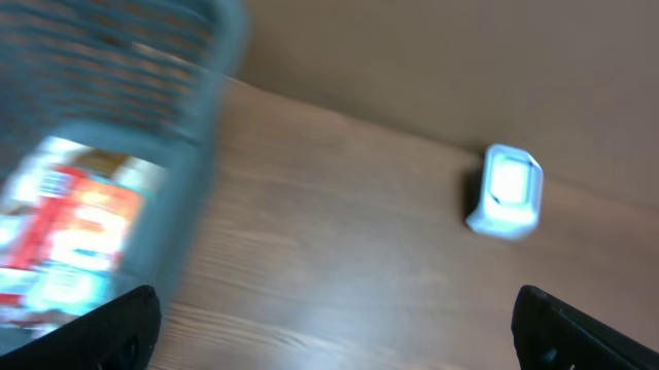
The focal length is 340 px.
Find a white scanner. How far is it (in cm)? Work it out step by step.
Location: (507, 190)
Edges: (497, 236), (522, 150)
Size in pixels = sqrt((522 - 497)^2 + (236 - 150)^2) = 90 px
Real size ≈ 14.8 cm
Distance = focal length * real size / size in pixels = 340 * 14.8 / 90 = 55.9 cm
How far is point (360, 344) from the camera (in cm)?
45.0
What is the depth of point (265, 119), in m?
0.58
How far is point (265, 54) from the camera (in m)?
0.55
